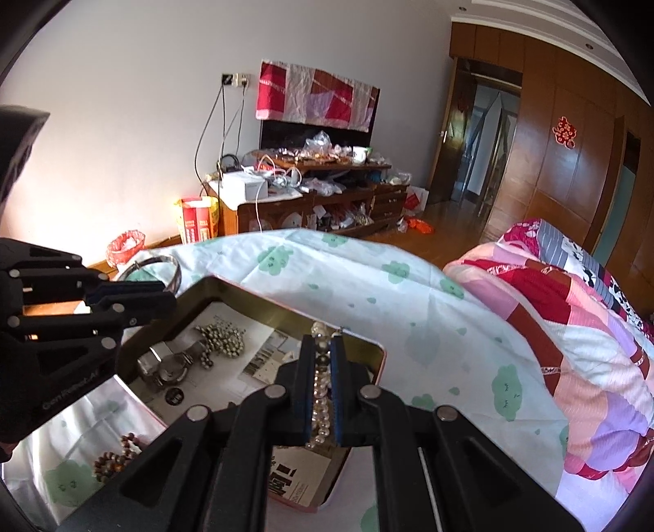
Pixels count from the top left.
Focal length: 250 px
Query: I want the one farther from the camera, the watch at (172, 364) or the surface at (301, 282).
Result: the surface at (301, 282)
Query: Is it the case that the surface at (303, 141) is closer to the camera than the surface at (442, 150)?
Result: yes
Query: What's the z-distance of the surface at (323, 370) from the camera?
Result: 11.4cm
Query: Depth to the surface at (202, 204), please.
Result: 120.0cm
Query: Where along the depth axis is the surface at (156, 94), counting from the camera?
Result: 82.0cm
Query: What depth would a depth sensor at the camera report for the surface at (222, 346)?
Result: 23.1cm
